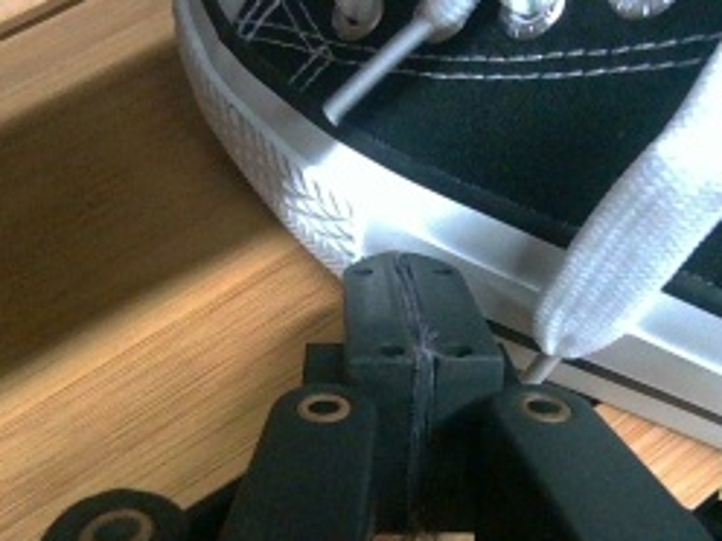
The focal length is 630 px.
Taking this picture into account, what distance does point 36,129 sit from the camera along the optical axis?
0.17m

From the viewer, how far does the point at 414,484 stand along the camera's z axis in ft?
0.26

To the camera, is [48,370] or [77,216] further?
[77,216]

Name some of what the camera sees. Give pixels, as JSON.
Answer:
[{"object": "hanging lace", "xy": [665, 187]}]

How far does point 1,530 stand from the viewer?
109 mm

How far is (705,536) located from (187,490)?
8.5cm

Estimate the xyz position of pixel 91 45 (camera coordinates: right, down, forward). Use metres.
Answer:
(-0.078, -0.066, 0.182)

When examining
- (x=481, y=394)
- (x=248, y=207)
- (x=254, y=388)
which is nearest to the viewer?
(x=481, y=394)

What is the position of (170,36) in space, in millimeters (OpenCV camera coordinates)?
(-55, -67, 181)

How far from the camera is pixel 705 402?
3.93 inches

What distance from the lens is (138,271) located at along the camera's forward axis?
138 millimetres

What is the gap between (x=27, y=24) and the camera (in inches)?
7.46

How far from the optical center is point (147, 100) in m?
0.17

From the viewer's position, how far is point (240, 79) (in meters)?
0.12

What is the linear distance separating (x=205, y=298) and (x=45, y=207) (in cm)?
5.2

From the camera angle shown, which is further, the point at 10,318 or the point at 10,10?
the point at 10,10

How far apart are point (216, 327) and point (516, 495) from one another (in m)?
0.08

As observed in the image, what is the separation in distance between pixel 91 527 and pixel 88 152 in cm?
12.6
